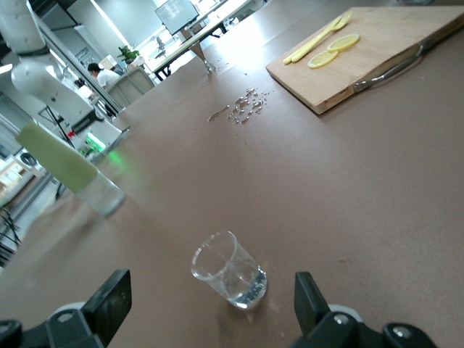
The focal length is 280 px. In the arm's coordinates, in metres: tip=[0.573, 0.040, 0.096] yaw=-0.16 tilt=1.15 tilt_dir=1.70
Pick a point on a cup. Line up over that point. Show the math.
Cup: pixel (249, 280)
Going straight down, the gripper lands at: (291, 342)
Gap right in the image ≈ -0.019 m
Gap up in the image ≈ 0.046 m
Image right, in the arm's axes = (cos(yaw), sin(yaw)) = (cos(-0.16), sin(-0.16)) = (0.987, -0.159)
Image up, in the arm's axes = (-sin(yaw), cos(yaw)) = (0.159, 0.987)
Move = gap right * image right + gap up * image up = -0.019 * (0.987, -0.159) + 0.046 * (0.159, 0.987) = (-0.011, 0.048) m
New position = tip + move = (0.573, 0.040) + (-0.011, 0.048) = (0.562, 0.088) m
Length of the move = sqrt((-0.011)^2 + 0.048^2) = 0.049 m
Lined up before moving (within 0.02 m)? 0.049 >= 0.02, so no
